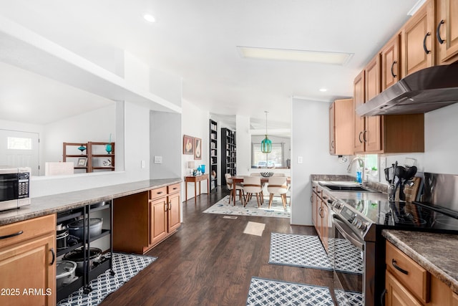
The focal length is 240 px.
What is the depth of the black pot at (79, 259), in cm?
238.3
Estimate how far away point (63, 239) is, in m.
2.006
